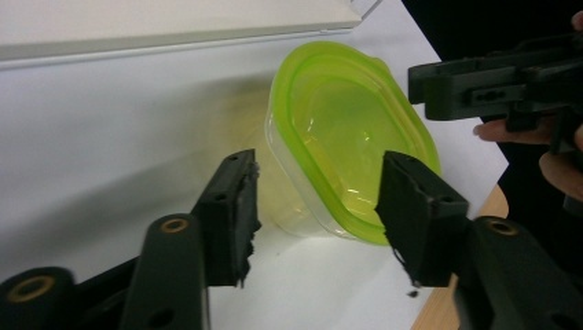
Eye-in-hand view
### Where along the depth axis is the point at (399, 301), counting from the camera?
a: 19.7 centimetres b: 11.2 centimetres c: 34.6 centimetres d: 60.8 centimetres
a

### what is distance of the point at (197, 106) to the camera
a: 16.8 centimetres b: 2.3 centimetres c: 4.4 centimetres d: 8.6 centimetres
a

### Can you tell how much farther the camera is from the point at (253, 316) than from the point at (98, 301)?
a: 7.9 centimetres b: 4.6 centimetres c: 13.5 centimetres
a

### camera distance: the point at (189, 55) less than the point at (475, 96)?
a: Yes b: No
b

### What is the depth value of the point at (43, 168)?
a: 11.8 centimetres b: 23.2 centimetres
a

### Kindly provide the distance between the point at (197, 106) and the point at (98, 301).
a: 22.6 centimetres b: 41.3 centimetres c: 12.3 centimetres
c

